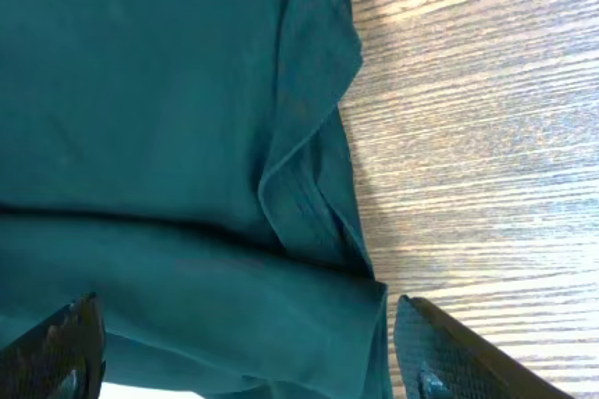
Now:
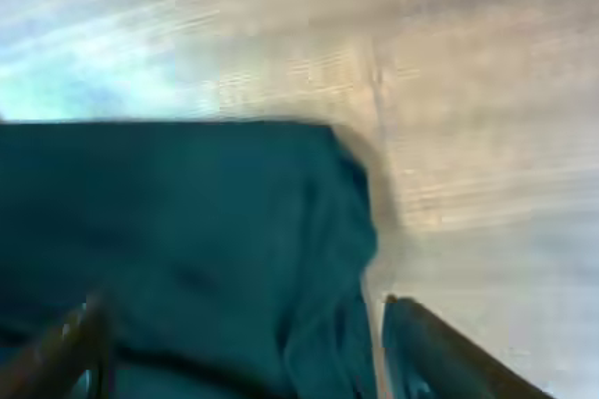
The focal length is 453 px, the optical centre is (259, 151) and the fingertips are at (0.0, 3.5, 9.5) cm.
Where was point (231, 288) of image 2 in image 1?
[197, 128]
